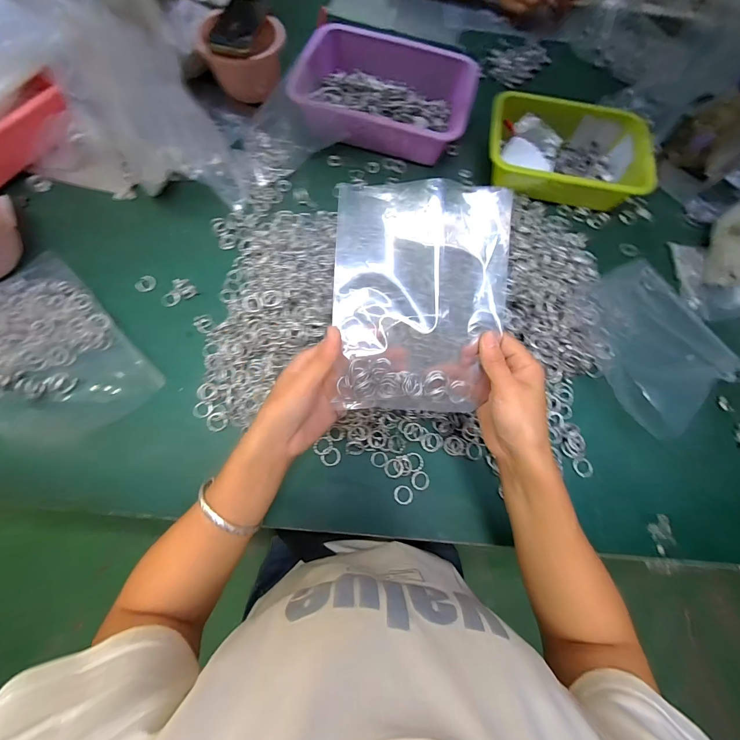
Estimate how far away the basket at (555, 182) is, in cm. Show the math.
Endpoints: (489, 139), (656, 168)
True size ≈ 30.1 cm
Apparent size = √((656 − 489)² + (168 − 139)²) = 169 px
Focal length ≈ 330 px
Depth = focal length × true size ÷ apparent size = 330 × 30.1 ÷ 169 = 58.8 cm
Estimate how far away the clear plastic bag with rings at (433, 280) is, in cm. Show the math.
Endpoints: (431, 178), (430, 412)
True size ≈ 19.9 cm
Apparent size = √((431 − 430)² + (412 − 178)²) = 234 px
Depth = focal length × true size ÷ apparent size = 330 × 19.9 ÷ 234 = 28.1 cm
